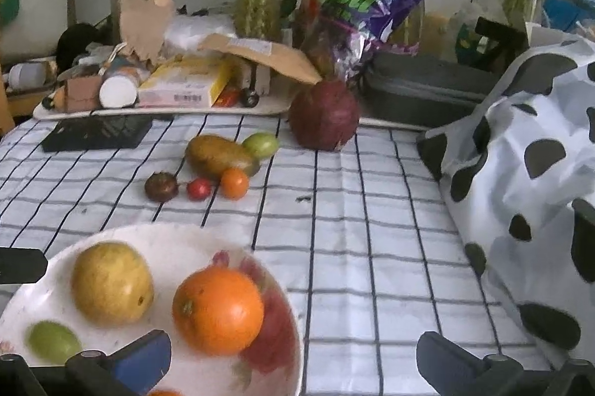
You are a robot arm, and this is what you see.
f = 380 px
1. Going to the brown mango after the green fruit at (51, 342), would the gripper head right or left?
Right.
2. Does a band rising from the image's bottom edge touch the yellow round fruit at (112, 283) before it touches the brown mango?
Yes.
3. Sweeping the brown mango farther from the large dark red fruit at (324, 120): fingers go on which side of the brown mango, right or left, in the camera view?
Right.
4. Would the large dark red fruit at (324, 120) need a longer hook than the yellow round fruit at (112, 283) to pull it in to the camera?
Yes.
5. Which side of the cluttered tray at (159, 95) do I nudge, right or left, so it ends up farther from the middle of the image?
Right.
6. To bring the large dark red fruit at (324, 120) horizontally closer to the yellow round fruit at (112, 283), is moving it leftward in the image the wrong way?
No.
